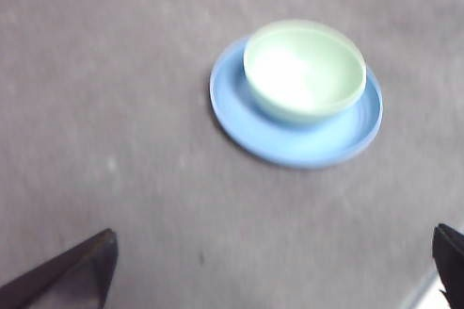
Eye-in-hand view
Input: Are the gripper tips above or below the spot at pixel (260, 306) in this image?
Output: above
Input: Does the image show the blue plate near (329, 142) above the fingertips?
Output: yes
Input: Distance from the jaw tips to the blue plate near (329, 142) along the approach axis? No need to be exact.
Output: 34cm
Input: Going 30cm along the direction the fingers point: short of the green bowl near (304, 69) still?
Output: yes
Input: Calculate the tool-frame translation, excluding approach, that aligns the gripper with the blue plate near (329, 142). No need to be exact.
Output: right: 6cm, down: 10cm
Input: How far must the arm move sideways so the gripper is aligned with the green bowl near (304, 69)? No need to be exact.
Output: right: 3cm
